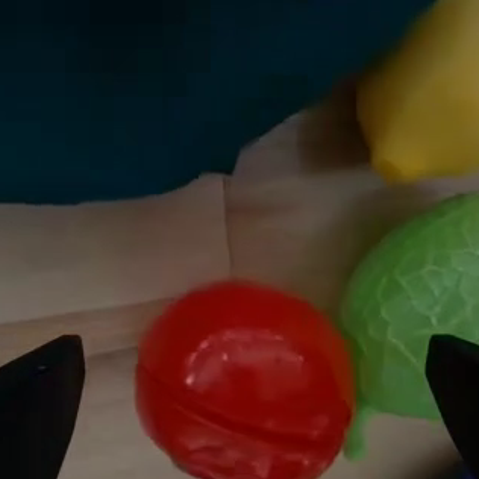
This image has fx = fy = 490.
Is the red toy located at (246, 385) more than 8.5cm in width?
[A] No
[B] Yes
A

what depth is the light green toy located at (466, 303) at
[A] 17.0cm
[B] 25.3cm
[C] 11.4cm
C

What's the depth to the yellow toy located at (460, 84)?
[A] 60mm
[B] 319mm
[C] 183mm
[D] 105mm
D

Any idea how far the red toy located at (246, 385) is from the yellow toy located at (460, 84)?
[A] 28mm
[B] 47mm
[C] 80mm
C

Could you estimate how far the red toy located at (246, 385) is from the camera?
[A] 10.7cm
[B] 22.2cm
A

